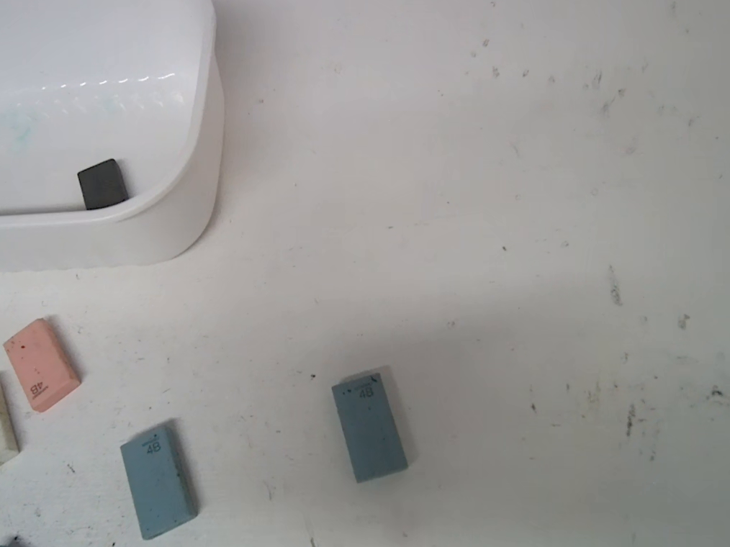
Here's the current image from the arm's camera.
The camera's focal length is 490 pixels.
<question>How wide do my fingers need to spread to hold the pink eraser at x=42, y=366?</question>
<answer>0.028 m</answer>
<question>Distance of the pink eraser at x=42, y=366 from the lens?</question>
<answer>0.263 m</answer>
